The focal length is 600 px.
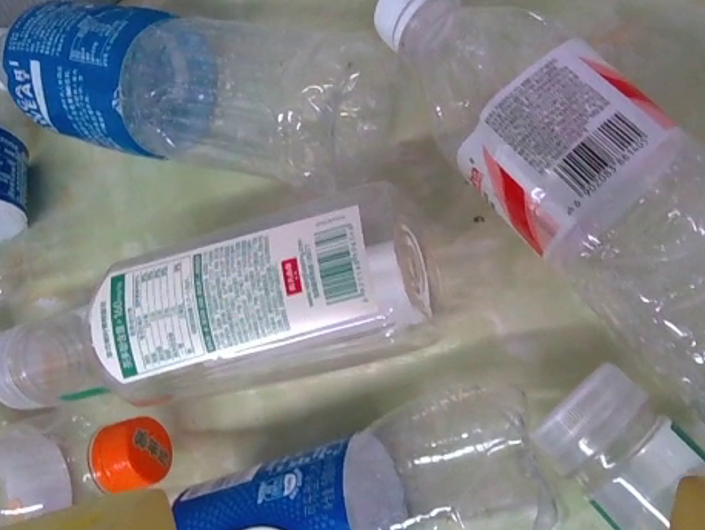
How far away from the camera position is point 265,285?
21.1cm

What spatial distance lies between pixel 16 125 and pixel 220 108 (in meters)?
0.178

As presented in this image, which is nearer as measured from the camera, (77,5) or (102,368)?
(102,368)

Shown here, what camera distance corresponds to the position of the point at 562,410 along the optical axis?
0.189m

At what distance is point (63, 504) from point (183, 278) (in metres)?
0.119

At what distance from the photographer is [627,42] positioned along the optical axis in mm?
240

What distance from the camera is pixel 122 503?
0.283ft

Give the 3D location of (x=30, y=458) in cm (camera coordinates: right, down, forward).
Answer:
(-13.5, 8.2, 26.3)

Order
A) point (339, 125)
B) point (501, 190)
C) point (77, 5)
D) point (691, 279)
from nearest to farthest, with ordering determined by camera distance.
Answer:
point (691, 279) → point (501, 190) → point (339, 125) → point (77, 5)

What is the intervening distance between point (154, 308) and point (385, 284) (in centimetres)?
9.0

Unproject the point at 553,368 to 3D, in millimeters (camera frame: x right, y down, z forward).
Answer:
(81, 42, 234)

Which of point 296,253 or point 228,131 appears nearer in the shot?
point 296,253

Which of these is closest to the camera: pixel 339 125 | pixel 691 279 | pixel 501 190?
pixel 691 279

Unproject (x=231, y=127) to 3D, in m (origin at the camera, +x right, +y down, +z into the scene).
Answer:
(-0.046, -0.053, 0.240)

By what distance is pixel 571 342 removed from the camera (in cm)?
23.2

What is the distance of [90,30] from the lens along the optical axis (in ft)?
0.854

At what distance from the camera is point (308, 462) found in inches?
8.65

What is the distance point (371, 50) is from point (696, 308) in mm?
159

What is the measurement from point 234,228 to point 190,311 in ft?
0.113

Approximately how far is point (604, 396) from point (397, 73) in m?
0.169

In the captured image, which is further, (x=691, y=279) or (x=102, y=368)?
(x=102, y=368)

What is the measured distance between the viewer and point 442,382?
0.250m

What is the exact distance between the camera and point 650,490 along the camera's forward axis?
176mm
